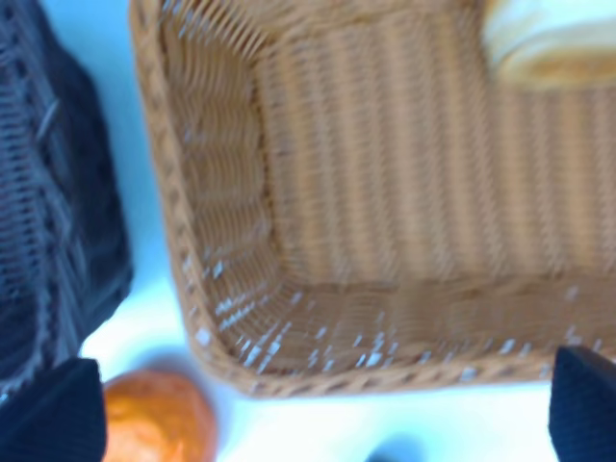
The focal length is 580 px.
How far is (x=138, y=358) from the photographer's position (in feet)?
1.085

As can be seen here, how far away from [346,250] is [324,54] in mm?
102

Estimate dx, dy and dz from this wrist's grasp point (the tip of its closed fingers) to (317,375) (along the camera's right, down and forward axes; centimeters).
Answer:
(0.0, 2.9, 12.5)

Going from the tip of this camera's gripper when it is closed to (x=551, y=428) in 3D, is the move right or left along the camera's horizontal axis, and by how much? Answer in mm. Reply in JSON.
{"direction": "right", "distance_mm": 45}

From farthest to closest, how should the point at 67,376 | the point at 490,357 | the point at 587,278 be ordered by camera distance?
the point at 587,278
the point at 490,357
the point at 67,376

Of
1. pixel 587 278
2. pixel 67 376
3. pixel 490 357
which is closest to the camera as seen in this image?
pixel 67 376

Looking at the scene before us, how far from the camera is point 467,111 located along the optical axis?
0.287 metres

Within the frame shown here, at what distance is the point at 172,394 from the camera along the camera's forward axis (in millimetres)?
308

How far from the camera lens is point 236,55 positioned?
298 millimetres

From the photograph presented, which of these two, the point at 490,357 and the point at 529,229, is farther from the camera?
the point at 529,229

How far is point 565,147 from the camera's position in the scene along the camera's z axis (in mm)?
279

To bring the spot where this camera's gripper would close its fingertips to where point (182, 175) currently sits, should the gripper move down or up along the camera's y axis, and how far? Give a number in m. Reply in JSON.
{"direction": "up", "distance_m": 0.057}

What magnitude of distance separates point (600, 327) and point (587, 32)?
0.393 feet

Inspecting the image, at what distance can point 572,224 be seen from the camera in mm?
281

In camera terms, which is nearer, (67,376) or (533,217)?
(67,376)

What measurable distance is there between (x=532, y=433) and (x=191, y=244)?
0.194 metres

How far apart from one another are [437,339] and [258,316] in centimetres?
8.4

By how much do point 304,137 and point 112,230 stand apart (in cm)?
11.4

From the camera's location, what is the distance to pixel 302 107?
30.5 centimetres

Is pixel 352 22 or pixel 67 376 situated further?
pixel 352 22

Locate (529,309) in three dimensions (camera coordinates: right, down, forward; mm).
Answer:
(102, 34, 268)

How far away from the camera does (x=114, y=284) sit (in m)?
0.309

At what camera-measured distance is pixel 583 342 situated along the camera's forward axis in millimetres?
239

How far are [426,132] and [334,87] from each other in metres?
0.053

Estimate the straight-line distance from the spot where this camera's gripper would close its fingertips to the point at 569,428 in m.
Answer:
0.046

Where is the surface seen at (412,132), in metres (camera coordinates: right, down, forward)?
(0.053, -0.052, 0.293)

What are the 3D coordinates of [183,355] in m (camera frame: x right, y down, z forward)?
(-0.069, 0.068, 0.326)
